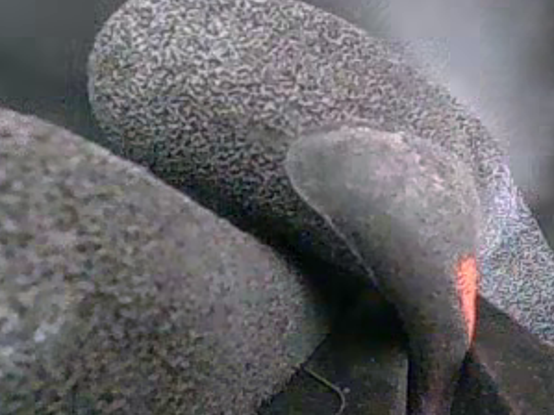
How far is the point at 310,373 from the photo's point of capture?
74 millimetres

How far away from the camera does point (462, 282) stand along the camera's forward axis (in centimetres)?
8.2

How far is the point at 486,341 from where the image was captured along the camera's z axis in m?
0.080

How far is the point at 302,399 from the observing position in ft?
0.223

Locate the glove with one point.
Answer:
(204, 223)
